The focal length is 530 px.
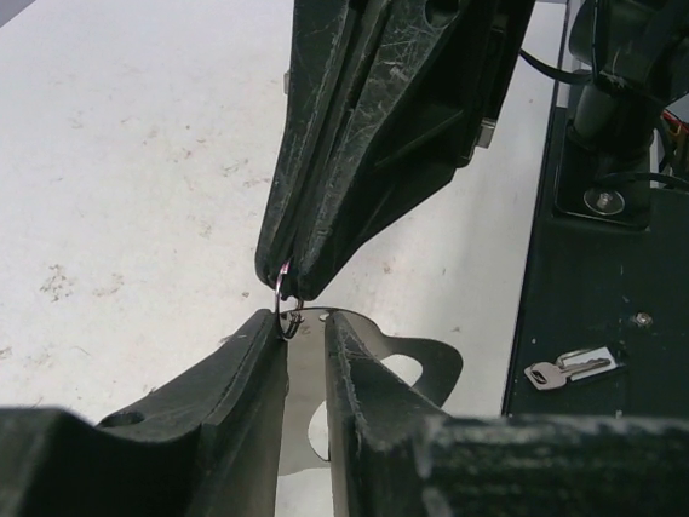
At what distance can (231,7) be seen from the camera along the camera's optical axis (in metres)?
0.669

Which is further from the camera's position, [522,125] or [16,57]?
[16,57]

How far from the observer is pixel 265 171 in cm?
47.6

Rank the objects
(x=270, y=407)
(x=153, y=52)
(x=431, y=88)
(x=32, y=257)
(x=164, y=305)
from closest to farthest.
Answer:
(x=270, y=407)
(x=431, y=88)
(x=164, y=305)
(x=32, y=257)
(x=153, y=52)

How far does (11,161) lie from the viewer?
0.505m

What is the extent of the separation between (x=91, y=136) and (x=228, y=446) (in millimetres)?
536

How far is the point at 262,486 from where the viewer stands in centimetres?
10.4

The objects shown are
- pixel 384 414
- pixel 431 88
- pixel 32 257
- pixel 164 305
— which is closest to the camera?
pixel 384 414

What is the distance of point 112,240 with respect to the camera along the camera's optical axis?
43.6 cm

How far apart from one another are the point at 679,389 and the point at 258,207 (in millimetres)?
332

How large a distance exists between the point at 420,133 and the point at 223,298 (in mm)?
274

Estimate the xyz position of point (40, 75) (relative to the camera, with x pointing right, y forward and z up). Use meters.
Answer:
(-0.360, 0.599, 0.217)

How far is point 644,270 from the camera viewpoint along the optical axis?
39.1cm

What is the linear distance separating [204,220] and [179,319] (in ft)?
0.319

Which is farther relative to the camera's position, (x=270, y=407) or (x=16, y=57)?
(x=16, y=57)

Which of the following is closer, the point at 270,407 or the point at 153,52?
the point at 270,407

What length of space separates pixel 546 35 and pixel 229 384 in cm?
61.8

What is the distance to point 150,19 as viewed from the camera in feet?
2.178

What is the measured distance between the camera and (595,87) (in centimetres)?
41.8

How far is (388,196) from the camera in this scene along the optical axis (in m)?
0.159

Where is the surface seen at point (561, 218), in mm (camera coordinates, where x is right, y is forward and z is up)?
(172, 425, 32)

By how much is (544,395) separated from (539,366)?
1.9 cm

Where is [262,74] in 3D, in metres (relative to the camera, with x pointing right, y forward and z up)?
(-0.091, 0.572, 0.202)
